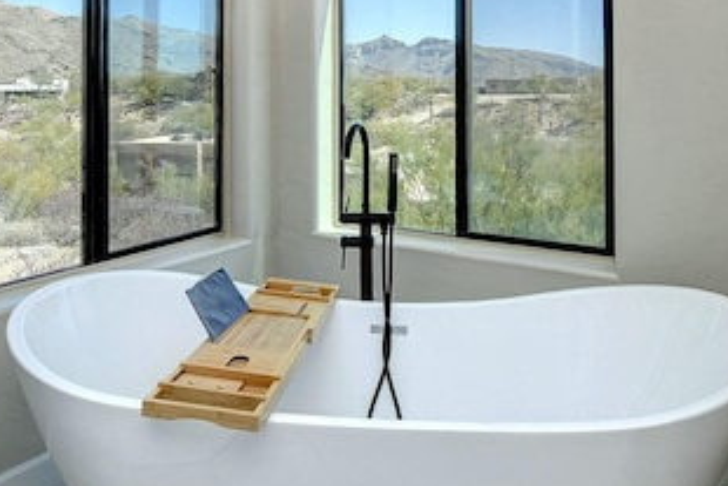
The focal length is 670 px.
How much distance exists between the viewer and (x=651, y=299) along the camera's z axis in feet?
6.75

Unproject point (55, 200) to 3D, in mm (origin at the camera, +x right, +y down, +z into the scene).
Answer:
(-1101, -158, 2389)

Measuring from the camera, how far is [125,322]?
223cm

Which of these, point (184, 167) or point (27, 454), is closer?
point (27, 454)

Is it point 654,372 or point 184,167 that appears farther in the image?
point 184,167

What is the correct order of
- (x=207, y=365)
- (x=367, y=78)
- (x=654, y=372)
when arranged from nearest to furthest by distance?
(x=207, y=365) → (x=654, y=372) → (x=367, y=78)

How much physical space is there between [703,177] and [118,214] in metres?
2.12

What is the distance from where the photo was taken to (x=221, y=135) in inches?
120

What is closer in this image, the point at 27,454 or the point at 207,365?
the point at 207,365

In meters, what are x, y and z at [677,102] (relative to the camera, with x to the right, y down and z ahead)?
(1.05, -0.48, 2.22)

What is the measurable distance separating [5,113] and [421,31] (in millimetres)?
1667

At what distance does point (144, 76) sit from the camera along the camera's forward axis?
8.66 ft

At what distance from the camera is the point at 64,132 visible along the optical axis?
2387 mm

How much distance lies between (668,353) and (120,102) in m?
2.10

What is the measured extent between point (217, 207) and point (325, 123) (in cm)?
63

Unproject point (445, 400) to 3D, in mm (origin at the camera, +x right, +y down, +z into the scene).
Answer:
(261, 497, 2209)

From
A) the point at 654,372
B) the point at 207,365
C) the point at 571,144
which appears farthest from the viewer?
the point at 571,144

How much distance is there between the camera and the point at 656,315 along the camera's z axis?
6.70 ft

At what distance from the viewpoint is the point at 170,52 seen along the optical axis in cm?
274

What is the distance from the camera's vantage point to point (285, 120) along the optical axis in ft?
10.2

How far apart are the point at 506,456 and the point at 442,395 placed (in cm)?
88

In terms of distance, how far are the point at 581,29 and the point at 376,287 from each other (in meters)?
1.35

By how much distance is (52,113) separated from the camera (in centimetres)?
234
